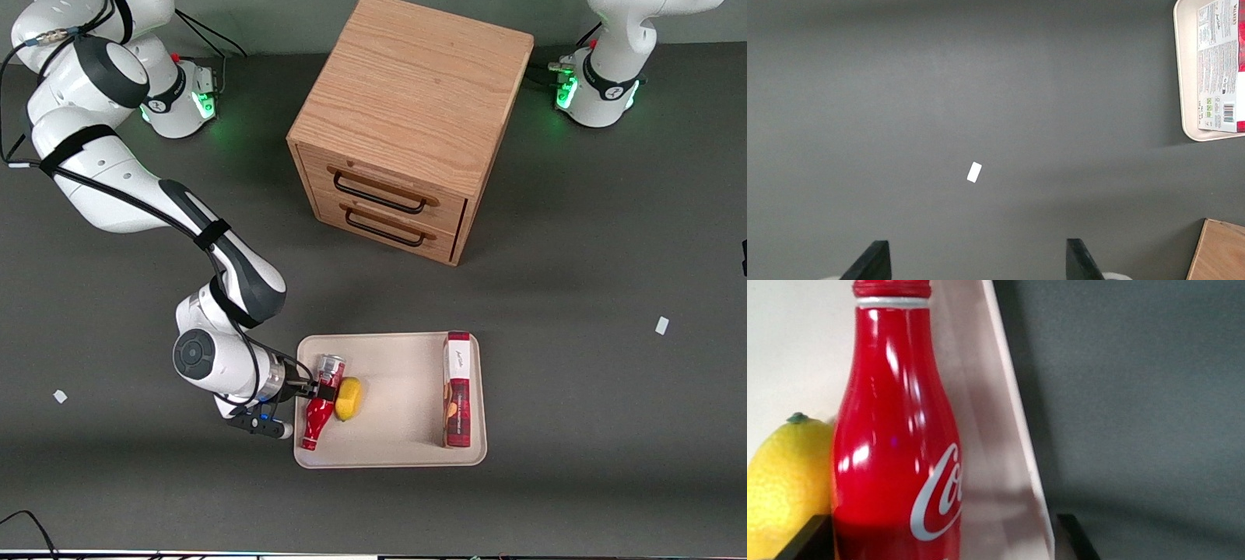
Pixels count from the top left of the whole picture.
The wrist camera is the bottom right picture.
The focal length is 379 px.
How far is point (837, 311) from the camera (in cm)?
18.9
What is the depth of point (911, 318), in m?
0.13
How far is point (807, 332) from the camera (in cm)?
19.6
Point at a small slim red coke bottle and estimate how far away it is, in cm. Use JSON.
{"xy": [896, 479], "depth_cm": 12.7}
